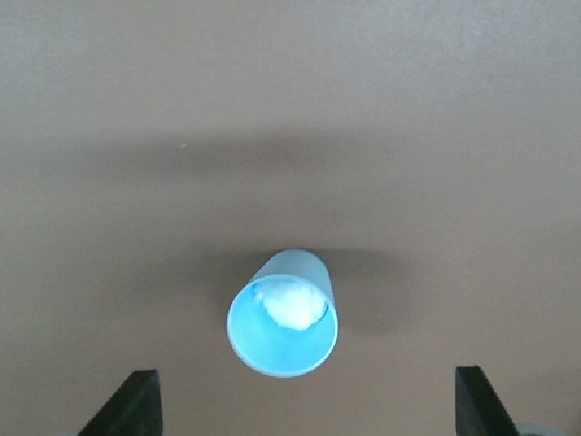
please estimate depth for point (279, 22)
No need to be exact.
About 370 millimeters

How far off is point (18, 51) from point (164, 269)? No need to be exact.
About 205 millimeters

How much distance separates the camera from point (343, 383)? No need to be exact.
About 451 millimeters

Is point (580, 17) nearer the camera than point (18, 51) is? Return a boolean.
True

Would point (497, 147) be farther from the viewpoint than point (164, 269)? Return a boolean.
False

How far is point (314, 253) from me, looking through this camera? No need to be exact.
About 420 millimeters

